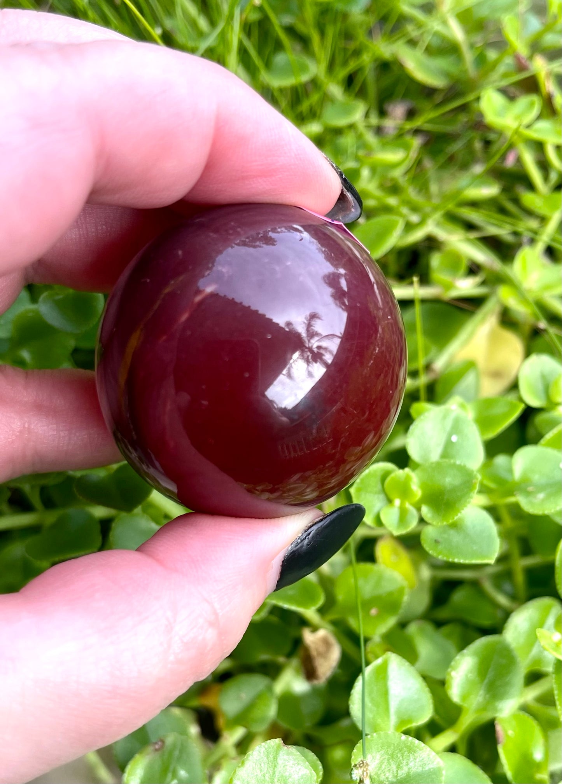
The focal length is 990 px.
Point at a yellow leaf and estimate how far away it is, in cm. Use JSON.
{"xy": [494, 357], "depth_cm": 24.8}
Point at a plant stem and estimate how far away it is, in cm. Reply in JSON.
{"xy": [360, 641], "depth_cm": 19.8}
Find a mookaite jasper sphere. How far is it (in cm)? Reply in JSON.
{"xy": [252, 360], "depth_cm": 15.4}
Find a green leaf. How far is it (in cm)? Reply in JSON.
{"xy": [156, 732], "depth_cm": 19.6}
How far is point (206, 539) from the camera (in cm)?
16.7
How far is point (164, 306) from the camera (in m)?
0.158
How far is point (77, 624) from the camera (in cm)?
15.1
